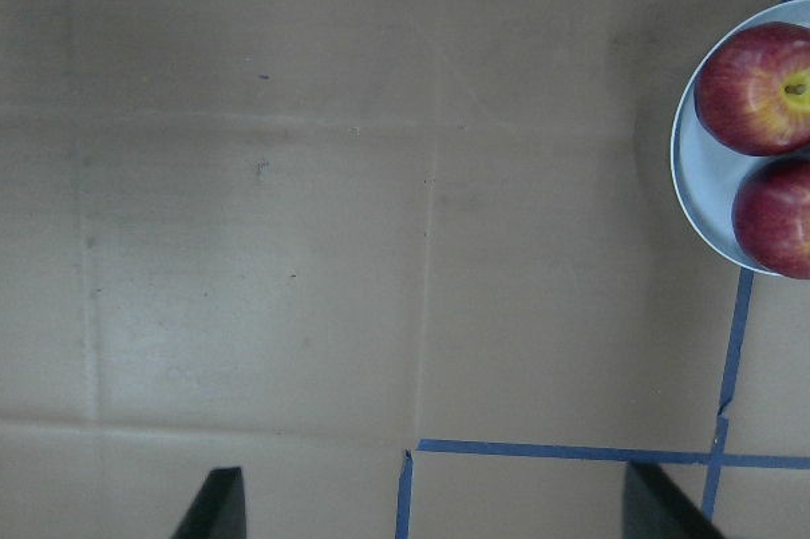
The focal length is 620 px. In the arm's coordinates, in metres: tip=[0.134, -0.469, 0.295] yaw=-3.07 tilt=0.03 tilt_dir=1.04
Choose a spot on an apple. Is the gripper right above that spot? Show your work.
Apple: pixel (751, 88)
Going straight down, the gripper lands at: (409, 286)
Offset right in the picture ≈ 0.198 m
Offset up in the picture ≈ 0.124 m
Picture right, in the arm's axes = (cos(yaw), sin(yaw)) = (cos(-3.07), sin(-3.07)) = (-0.997, -0.072)
Picture up, in the arm's axes = (-sin(yaw), cos(yaw)) = (0.072, -0.997)
Move = offset right × picture right + offset up × picture up = 0.198 × (-0.997, -0.072) + 0.124 × (0.072, -0.997) = (-0.188, -0.138) m
Goal = tip + move = (0.134, -0.469) + (-0.188, -0.138) = (-0.054, -0.607) m
Length of the move = √((-0.188)² + (-0.138)²) = 0.233 m
Lined up (within 0.02 m)? 0.233 ≥ 0.02, so no
